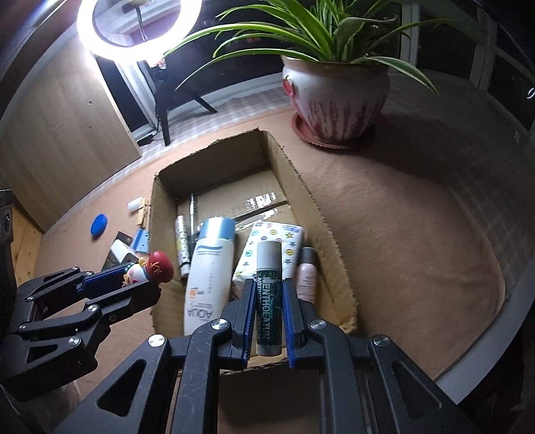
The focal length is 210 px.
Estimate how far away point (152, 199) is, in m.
0.227
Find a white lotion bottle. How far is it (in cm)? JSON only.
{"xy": [210, 268], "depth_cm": 19.9}
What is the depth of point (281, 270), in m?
0.118
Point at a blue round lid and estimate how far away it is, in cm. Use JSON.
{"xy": [99, 225], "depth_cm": 31.0}
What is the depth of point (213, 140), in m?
0.368
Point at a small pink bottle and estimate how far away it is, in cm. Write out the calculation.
Pixel: (307, 271)
Edges: (296, 274), (316, 275)
Size in the image = √((316 − 296)² + (275 − 274)²) = 20 px
Actual size ≈ 1.9 cm
Depth = focal length × actual size / size in the image = 210 × 1.9 / 20 = 19.9 cm
